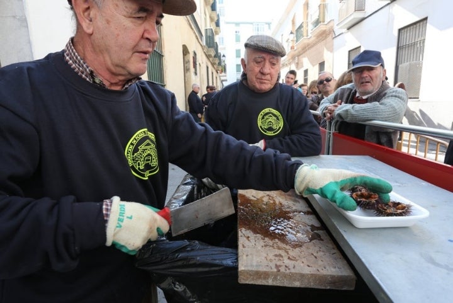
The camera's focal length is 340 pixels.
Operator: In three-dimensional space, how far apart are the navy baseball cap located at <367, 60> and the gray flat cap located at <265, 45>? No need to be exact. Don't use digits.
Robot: ninety-two centimetres
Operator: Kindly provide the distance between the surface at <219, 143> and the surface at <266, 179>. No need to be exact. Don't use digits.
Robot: twenty-four centimetres
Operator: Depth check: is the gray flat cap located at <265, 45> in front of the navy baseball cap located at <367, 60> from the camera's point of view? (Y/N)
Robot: Y
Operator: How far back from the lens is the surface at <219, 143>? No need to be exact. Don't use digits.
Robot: one hundred thirty-nine centimetres
